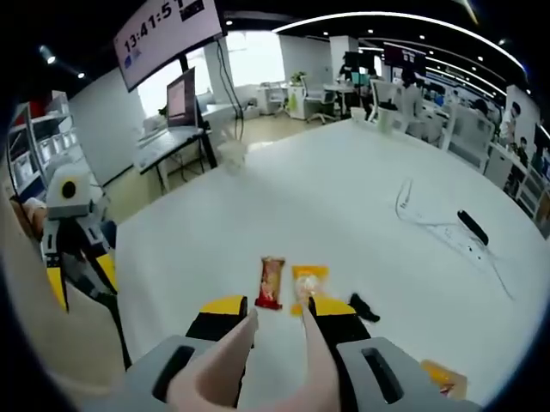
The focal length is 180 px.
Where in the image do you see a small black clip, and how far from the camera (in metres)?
(363, 307), 0.196 metres

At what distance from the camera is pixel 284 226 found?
33.2 cm

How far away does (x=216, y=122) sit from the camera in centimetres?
180.3

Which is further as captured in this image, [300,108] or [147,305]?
[300,108]

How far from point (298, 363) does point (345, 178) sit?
1.304 ft

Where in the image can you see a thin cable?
(397,206)

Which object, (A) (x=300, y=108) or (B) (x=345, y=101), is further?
(A) (x=300, y=108)

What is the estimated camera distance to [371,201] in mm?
353

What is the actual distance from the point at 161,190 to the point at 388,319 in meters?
2.58

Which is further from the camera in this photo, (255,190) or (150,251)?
(255,190)

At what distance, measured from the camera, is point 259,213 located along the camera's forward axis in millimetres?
366

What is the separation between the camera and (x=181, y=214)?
39.6cm

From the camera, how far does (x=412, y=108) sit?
123.3 centimetres

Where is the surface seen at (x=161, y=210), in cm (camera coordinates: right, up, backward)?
(-31.7, 0.6, -42.0)

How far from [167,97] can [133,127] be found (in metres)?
3.62

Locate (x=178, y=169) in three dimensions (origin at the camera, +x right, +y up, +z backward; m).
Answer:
(-1.540, 0.669, -2.453)

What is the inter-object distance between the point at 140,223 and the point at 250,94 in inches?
186.41

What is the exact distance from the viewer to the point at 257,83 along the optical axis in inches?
153.66

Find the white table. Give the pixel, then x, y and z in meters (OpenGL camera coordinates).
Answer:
(344, 197), at (0.141, 0.032, -0.372)

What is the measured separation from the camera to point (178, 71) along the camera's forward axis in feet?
8.59

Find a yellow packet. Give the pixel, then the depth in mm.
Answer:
[308, 281], 231 mm

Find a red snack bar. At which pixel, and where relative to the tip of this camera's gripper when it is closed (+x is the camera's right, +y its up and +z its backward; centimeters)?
(271, 281), offset (-2.1, -4.0, -11.1)
